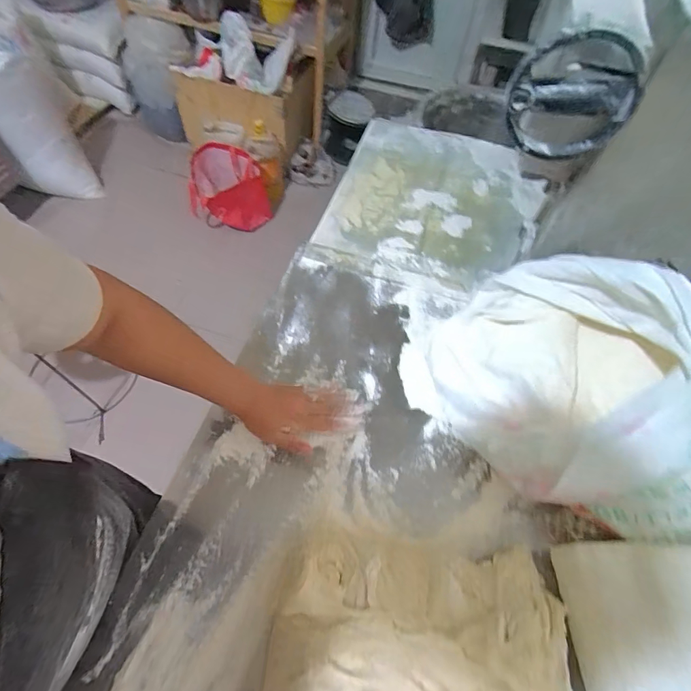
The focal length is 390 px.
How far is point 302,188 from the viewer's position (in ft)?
7.495

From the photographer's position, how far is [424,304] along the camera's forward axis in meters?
0.686

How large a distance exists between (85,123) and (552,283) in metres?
2.725

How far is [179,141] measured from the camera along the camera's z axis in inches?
95.25

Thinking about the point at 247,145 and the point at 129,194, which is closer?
the point at 247,145

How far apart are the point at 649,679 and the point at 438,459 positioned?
0.927 ft

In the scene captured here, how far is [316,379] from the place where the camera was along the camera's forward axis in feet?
1.962

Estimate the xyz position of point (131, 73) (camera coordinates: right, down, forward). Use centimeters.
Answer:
(-121.6, -154.5, 222.9)

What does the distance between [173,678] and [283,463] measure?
0.799ft

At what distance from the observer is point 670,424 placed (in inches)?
15.18

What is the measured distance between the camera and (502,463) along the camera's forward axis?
1.602 feet

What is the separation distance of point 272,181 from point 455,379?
1.770 m

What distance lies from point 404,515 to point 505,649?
172mm

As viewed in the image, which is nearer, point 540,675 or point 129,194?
point 540,675

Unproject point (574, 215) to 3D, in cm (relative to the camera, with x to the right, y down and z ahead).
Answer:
(30.6, -17.4, 52.4)

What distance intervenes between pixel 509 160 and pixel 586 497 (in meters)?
0.775

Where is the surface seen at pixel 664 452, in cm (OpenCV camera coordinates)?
(31.4, 10.5, 38.5)

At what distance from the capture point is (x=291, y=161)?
2198 millimetres

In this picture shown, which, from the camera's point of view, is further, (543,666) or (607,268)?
(607,268)

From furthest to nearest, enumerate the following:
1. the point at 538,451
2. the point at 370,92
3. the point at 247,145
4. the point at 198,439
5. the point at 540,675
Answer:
1. the point at 370,92
2. the point at 247,145
3. the point at 198,439
4. the point at 538,451
5. the point at 540,675

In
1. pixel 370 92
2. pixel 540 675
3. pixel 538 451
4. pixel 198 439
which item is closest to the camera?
pixel 540 675

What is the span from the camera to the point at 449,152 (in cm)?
95.0

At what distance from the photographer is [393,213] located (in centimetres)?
81.6
